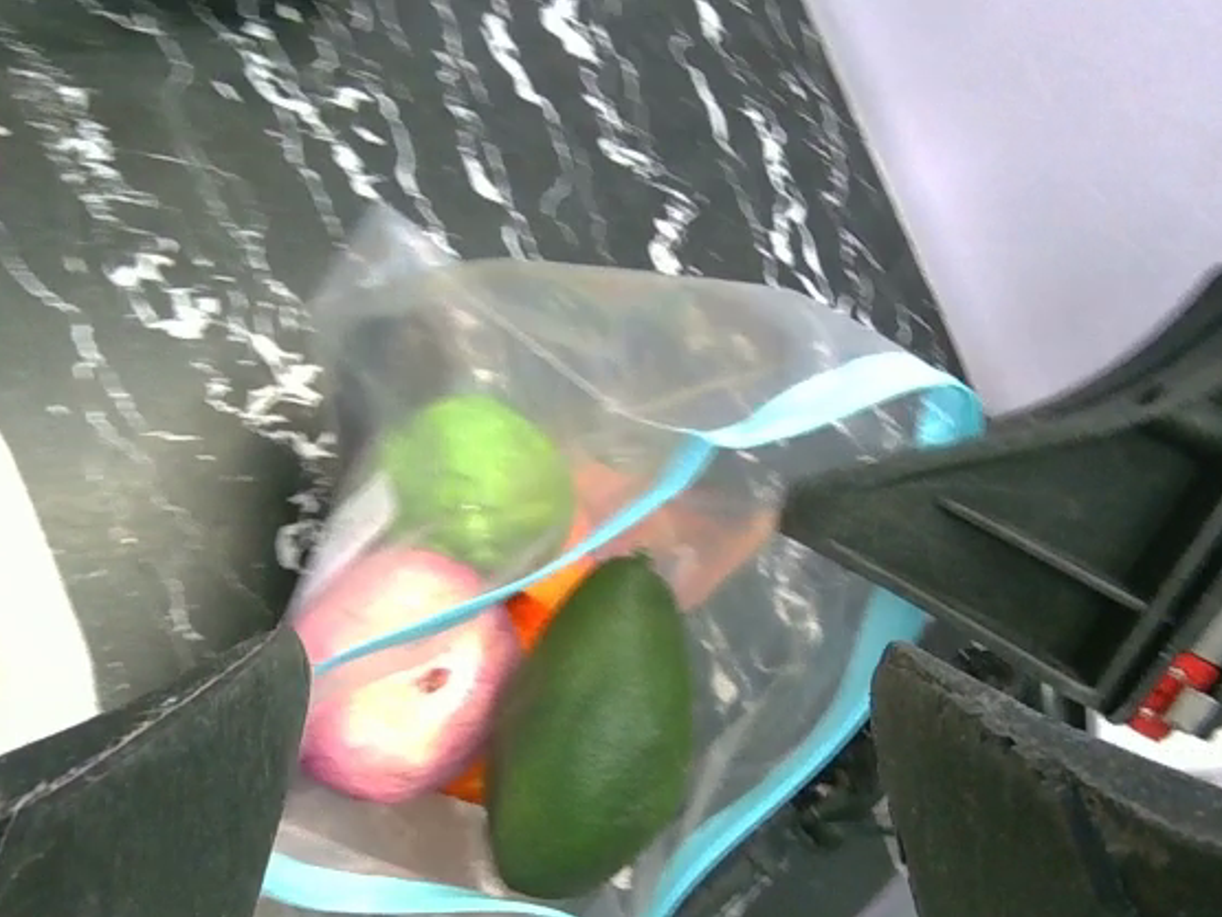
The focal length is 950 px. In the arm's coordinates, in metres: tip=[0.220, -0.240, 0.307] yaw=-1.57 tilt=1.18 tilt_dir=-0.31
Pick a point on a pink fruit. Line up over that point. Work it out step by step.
Pink fruit: at (396, 724)
Spot straight below the gripper: (171, 698)
Offset right in the picture ≈ 0.027 m
Offset up in the picture ≈ -0.010 m
Picture right, in the arm's axes = (cos(yaw), sin(yaw)) = (cos(-1.57), sin(-1.57)) = (0.001, -1.000)
Picture up, in the arm's axes = (-sin(yaw), cos(yaw)) = (1.000, 0.001)
Move = offset right · picture right + offset up · picture up = 0.027 · (0.001, -1.000) + (-0.010) · (1.000, 0.001) = (-0.010, -0.027) m
New position = tip + move = (0.220, -0.240) + (-0.010, -0.027) = (0.210, -0.267) m
Distance to move = √((-0.010)² + (-0.027)²) = 0.029 m
Lined up already (within 0.02 m)? 0.029 ≥ 0.02, so no
